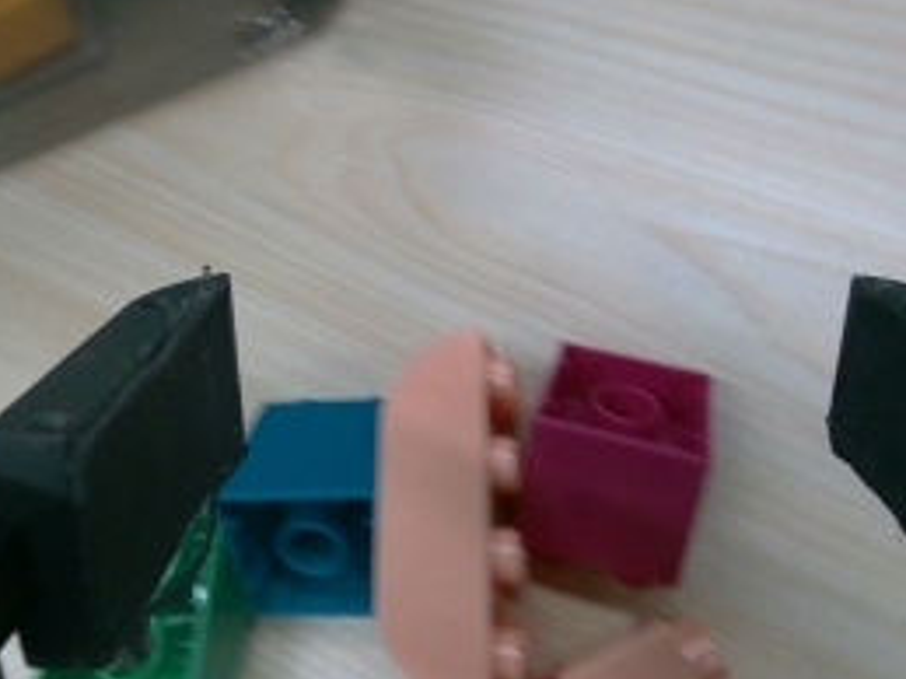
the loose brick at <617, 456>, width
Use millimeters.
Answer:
It's about 31 mm across.
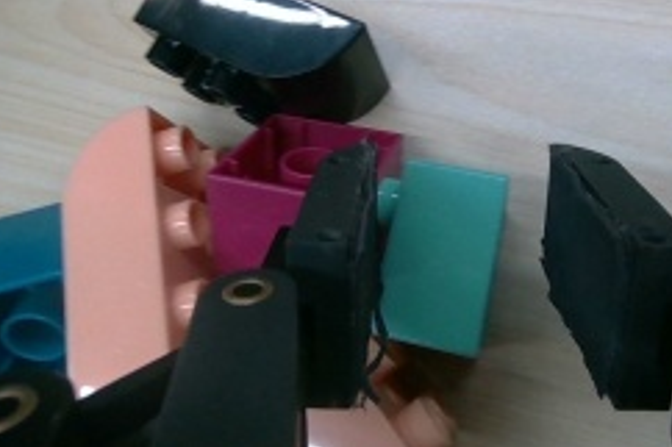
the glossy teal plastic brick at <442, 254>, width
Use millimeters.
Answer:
It's about 16 mm across.
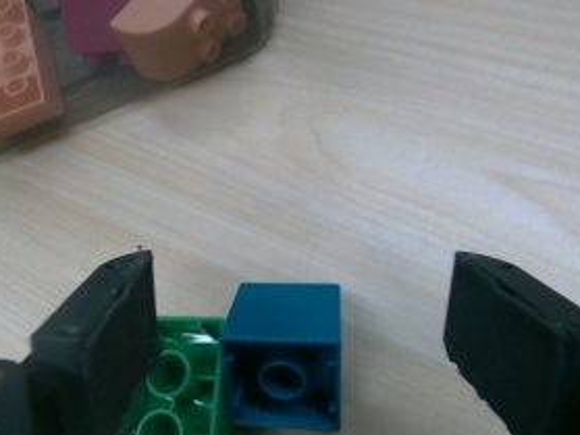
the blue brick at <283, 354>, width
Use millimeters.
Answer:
It's about 30 mm across.
